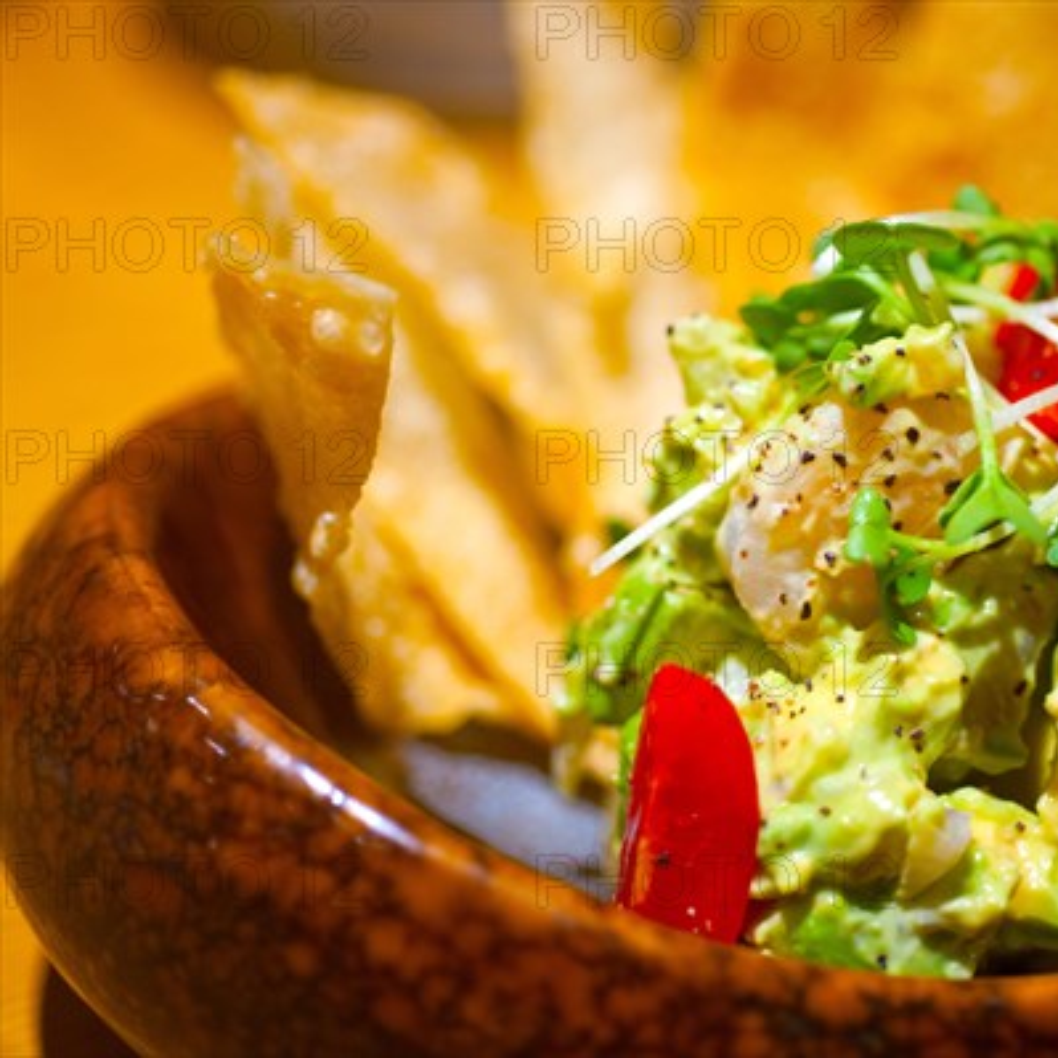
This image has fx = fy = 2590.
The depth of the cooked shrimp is 10.5 in.
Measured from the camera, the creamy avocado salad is 10.4 in away.
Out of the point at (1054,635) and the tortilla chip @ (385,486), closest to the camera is the point at (1054,635).
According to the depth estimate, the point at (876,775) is 10.0 in from the camera.
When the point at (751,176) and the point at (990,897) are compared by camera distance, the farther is the point at (751,176).
